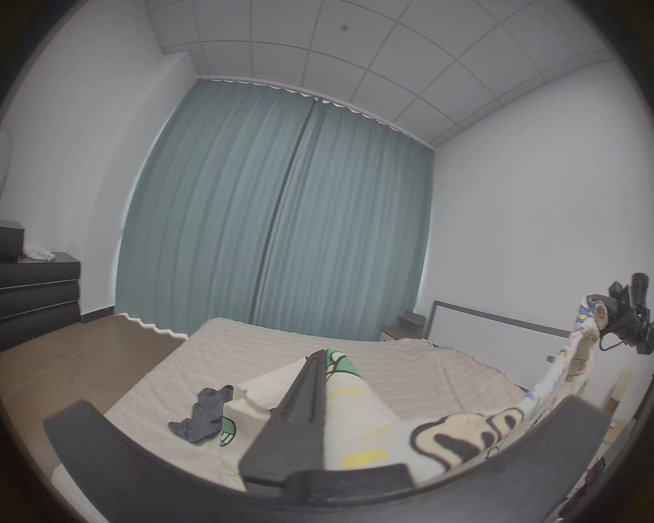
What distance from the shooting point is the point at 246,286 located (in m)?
1.49

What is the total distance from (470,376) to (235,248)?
78.94 inches

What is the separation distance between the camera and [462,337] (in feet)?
4.04

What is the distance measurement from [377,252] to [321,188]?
0.87 m

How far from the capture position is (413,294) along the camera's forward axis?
6.363 feet

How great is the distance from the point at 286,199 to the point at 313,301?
0.99 metres

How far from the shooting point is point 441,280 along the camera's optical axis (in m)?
1.66

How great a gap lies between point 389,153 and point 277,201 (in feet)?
4.78

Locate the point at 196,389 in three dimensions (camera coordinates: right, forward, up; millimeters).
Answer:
(-488, 470, -477)

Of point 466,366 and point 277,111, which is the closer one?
point 466,366

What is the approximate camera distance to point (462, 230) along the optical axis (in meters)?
1.50

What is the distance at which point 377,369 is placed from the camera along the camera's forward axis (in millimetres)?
970

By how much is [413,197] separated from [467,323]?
4.918 ft

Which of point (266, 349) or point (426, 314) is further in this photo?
point (426, 314)

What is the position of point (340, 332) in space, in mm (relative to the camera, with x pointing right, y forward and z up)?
(136, 1702, -713)

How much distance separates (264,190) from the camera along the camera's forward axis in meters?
1.52

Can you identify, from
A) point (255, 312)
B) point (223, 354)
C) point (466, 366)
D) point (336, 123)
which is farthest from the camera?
point (336, 123)

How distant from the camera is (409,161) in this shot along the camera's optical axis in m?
1.94

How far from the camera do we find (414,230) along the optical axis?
1.93 meters

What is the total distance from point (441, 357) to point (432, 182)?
209.7 centimetres

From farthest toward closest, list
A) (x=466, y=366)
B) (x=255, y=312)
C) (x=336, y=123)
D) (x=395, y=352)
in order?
(x=336, y=123) → (x=255, y=312) → (x=395, y=352) → (x=466, y=366)

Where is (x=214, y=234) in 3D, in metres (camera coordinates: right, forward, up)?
(-1.013, 1.416, 0.244)
